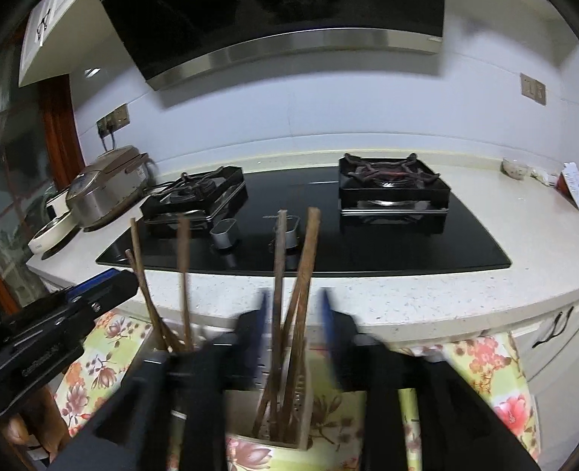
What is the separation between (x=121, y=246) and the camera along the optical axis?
43.2cm

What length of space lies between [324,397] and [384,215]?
1.004ft

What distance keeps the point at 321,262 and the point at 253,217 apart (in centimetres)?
19.3

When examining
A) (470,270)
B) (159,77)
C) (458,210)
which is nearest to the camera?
(470,270)

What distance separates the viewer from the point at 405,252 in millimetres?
294

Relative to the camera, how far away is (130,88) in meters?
0.645

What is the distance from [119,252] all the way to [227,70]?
629 mm

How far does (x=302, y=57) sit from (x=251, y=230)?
1.830 ft

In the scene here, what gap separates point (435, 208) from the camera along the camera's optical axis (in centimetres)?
35.8

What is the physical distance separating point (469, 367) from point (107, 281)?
16.15 inches

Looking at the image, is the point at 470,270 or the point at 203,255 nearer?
the point at 470,270

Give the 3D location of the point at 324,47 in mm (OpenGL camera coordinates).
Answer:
(95, 525, -486)

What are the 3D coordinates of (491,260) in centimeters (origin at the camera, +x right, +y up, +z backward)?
(29.1, -3.4, -23.9)

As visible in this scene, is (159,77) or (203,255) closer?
(203,255)

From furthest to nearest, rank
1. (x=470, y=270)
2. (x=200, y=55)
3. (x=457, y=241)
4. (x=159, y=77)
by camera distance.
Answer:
(x=159, y=77), (x=200, y=55), (x=457, y=241), (x=470, y=270)

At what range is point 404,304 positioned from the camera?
0.745 ft

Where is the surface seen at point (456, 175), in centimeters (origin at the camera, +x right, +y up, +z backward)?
(48.6, 17.7, -53.6)

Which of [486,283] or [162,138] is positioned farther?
[162,138]

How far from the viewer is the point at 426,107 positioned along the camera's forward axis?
0.554 m

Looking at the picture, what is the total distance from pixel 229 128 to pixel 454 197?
2.293 ft

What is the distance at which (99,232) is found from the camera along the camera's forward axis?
1.829 feet

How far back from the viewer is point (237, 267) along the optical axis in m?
0.320

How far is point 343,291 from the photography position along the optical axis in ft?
0.854
